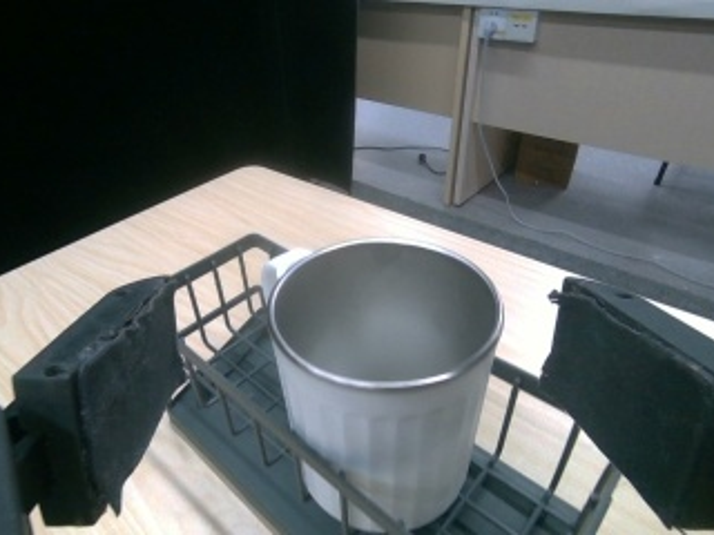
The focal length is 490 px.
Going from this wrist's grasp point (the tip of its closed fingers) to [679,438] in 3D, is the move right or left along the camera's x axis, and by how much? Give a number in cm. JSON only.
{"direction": "right", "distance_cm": 4.5}

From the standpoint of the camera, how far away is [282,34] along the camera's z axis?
4.006ft

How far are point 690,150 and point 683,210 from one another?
0.567m

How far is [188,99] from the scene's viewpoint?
3.344 ft

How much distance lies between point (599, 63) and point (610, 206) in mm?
660

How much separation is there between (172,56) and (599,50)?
111.8cm

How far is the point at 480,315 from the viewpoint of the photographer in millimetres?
196

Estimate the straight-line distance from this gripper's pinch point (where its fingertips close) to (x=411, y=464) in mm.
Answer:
91

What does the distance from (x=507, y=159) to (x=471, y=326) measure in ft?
6.311

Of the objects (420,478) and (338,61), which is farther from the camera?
(338,61)

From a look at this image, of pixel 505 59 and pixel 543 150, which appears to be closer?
pixel 505 59

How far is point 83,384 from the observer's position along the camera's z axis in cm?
5.8

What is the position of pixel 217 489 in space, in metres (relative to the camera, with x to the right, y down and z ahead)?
(-0.082, 0.130, 0.277)

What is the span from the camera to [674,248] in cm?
165.5

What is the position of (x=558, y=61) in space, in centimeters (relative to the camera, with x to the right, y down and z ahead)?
(57.4, -59.0, 143.1)

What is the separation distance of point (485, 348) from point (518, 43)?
1.537 m

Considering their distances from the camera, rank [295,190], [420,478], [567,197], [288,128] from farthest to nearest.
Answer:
1. [567,197]
2. [288,128]
3. [295,190]
4. [420,478]

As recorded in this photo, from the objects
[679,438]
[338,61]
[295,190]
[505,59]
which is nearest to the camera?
[679,438]

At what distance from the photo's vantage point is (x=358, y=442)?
0.168 meters

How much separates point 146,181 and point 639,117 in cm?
130.7

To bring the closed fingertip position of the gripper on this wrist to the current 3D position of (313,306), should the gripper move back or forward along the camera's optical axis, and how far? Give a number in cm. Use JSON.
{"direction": "forward", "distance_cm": 10.2}

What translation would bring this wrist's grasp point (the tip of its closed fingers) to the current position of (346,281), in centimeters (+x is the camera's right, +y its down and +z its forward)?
(-0.5, 0.0, 10.7)

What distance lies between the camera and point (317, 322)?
0.722 feet

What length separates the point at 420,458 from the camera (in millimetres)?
173

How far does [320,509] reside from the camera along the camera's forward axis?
9.80 inches

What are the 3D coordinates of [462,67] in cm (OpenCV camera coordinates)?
(33.2, -63.2, 156.3)

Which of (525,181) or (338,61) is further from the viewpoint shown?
(525,181)
